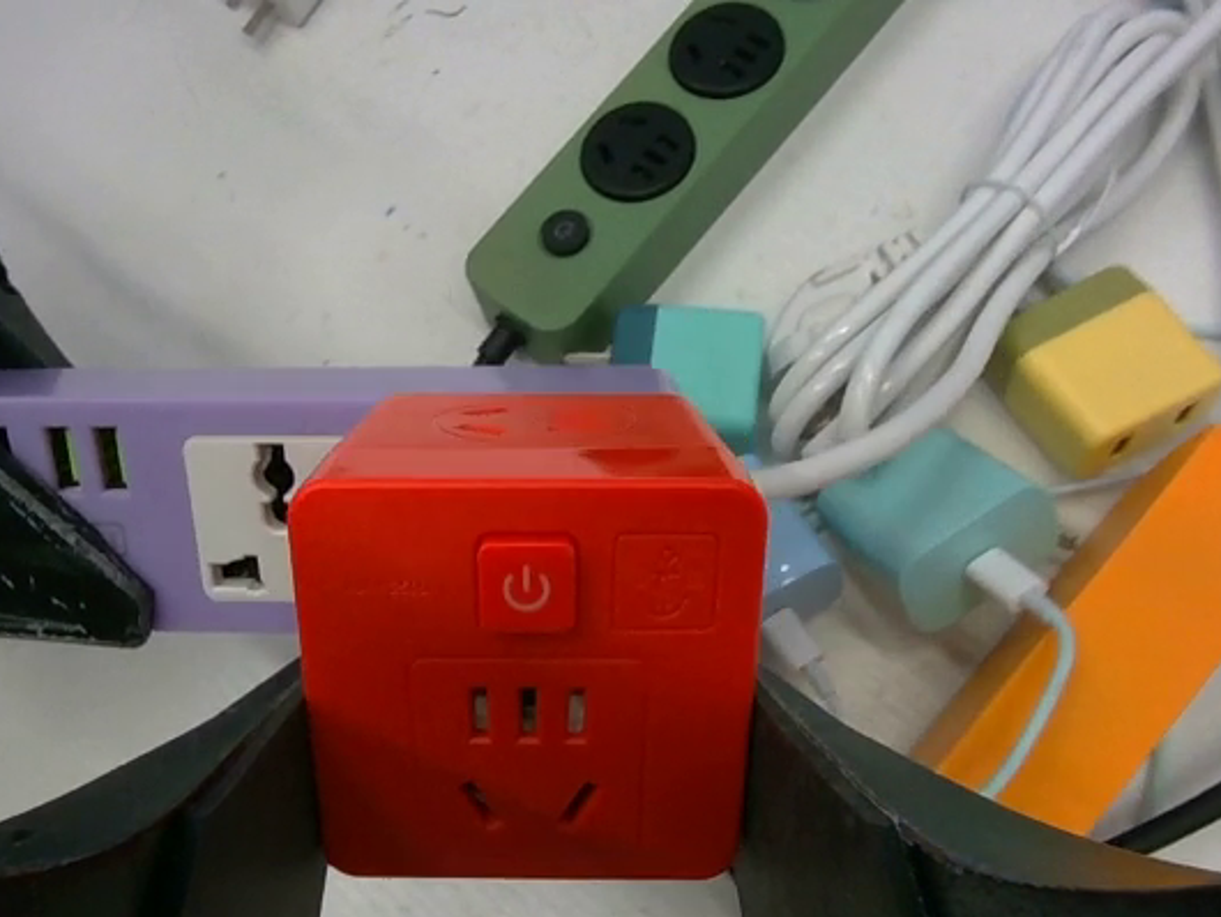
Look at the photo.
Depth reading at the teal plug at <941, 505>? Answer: About 22.1 cm.
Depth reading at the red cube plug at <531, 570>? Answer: About 10.9 cm.
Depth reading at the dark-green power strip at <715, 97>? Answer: About 28.2 cm.
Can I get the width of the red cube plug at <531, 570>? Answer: About 5.7 cm.
